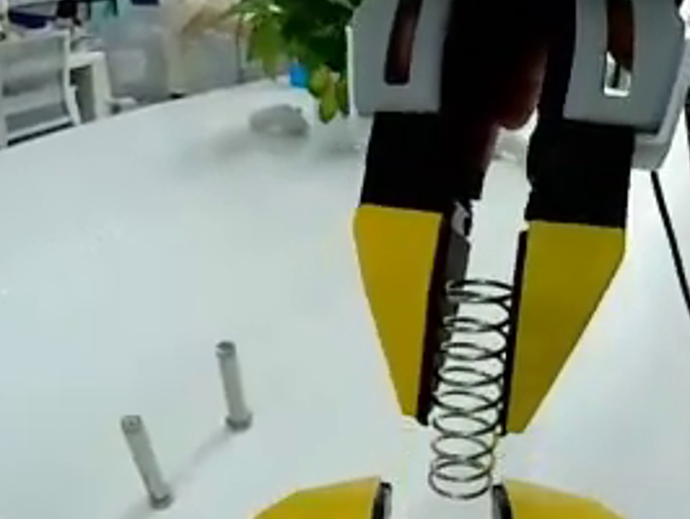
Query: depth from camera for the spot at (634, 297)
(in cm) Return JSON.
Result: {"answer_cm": 44.5}
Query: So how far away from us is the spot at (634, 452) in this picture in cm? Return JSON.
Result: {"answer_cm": 28.2}
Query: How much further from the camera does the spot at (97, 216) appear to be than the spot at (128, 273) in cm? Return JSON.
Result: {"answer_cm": 13.5}
